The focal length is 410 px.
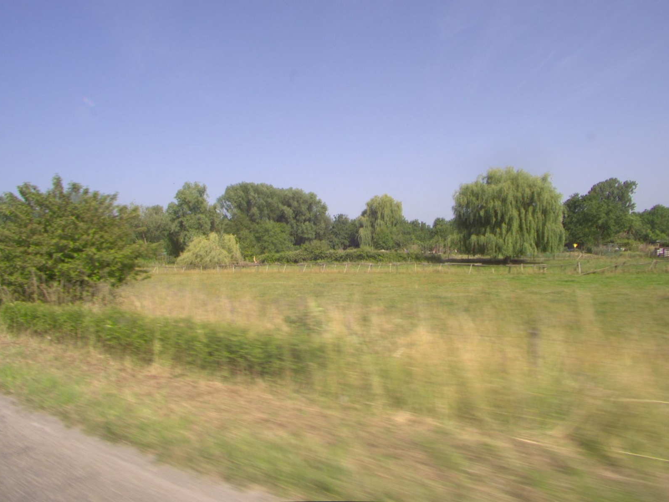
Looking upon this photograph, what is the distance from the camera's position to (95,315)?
7218 mm

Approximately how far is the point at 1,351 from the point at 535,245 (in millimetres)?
57424

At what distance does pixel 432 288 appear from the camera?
103ft

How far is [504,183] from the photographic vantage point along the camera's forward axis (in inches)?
2290

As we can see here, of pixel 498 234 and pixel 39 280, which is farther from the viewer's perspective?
pixel 498 234

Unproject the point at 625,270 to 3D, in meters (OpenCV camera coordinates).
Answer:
(29.13, 1.94, 41.38)

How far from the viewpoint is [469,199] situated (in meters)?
58.7

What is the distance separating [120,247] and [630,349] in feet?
46.8

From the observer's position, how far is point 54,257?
11020 millimetres

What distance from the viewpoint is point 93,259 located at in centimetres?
996

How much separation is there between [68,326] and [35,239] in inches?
147

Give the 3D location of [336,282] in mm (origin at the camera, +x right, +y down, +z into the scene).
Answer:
(200, 2832, 38425)

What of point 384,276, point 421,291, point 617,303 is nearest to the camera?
point 617,303

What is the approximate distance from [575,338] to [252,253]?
2780 inches

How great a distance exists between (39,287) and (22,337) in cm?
206

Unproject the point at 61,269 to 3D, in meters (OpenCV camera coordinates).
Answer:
(-6.53, 0.43, 9.75)

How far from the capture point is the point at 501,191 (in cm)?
5494

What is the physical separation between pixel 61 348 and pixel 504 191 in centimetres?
5561

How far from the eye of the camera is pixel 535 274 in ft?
144

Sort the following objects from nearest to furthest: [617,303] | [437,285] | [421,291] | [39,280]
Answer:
[39,280] → [617,303] → [421,291] → [437,285]

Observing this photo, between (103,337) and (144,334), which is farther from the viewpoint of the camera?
(103,337)

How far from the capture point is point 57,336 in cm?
794
